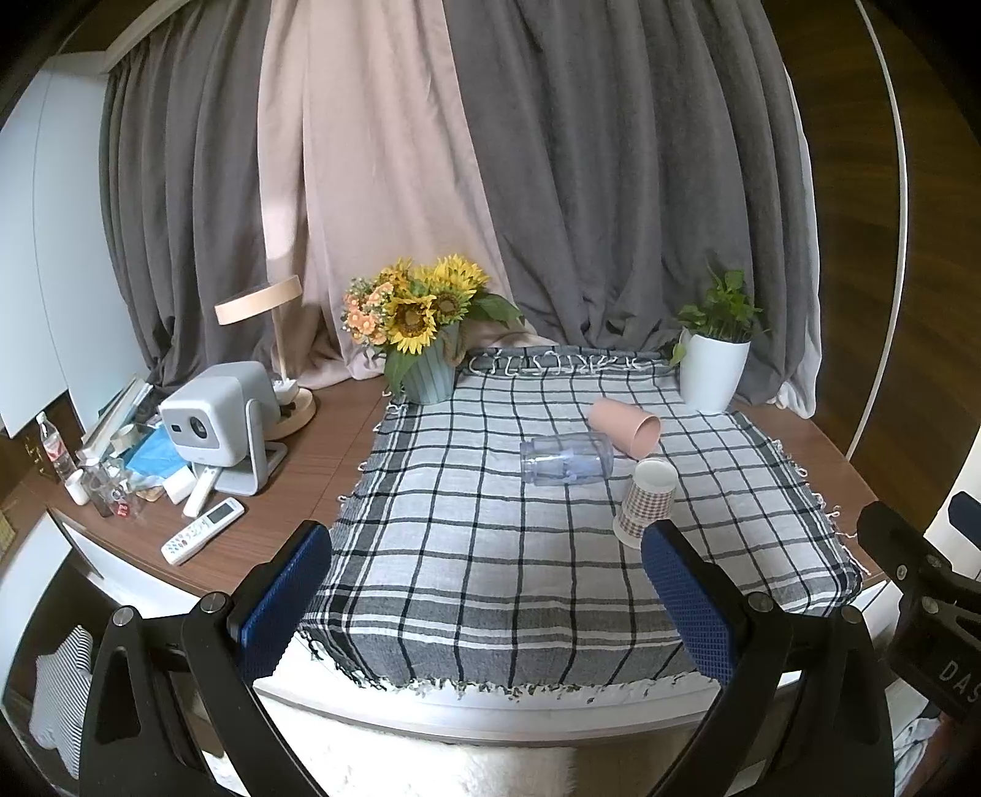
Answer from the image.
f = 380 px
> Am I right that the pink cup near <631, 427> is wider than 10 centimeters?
nope
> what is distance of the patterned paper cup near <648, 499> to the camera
37 centimeters
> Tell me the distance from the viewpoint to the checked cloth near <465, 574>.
39 centimeters
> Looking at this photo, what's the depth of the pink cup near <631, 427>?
52 centimeters
